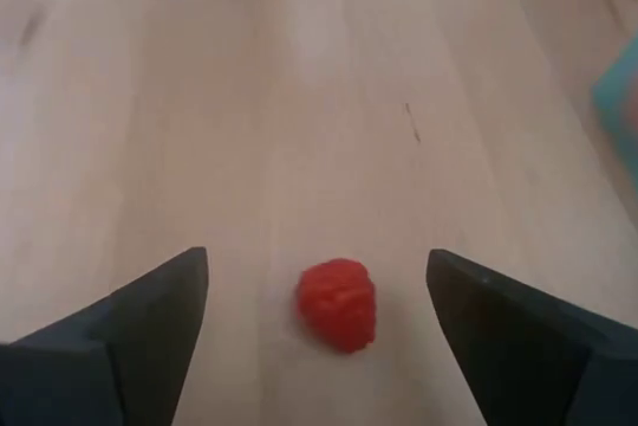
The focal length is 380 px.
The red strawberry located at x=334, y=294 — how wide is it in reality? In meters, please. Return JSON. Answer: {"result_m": 0.022}
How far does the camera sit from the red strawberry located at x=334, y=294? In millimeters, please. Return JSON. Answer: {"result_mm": 108}
